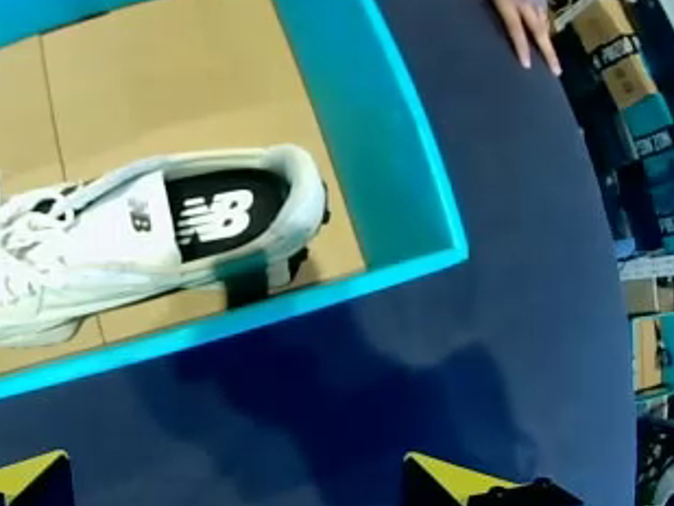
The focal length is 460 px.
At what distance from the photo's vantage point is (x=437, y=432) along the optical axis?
0.376 m

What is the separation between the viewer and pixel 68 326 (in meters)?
0.273

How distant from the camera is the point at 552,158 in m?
0.456

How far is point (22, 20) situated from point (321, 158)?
28.3cm

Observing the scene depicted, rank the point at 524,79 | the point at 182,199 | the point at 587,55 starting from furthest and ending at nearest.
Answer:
the point at 587,55
the point at 524,79
the point at 182,199

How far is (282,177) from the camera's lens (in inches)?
11.39

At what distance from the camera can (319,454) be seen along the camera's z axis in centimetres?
34.3

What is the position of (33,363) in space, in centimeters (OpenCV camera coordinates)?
(-22.5, 8.1, 28.2)

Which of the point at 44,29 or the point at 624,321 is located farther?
the point at 624,321

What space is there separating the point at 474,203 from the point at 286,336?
21.1cm

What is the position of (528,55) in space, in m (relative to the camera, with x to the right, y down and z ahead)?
(0.229, -0.225, 0.463)

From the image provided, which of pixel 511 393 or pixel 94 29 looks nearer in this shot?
pixel 94 29

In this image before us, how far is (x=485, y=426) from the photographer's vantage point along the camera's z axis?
0.392 meters

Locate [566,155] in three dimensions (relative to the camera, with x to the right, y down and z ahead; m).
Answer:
(0.261, -0.110, 0.463)

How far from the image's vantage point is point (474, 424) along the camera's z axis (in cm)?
38.8

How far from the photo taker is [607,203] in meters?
1.259

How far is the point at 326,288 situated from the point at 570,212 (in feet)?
1.181

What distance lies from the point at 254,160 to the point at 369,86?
0.088 metres

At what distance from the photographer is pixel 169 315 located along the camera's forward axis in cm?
32.0

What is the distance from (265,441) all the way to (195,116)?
0.264 m

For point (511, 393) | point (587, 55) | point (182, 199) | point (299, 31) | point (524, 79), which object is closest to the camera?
point (182, 199)

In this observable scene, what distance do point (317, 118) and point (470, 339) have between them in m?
0.230

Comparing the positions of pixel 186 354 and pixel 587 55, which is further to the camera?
pixel 587 55
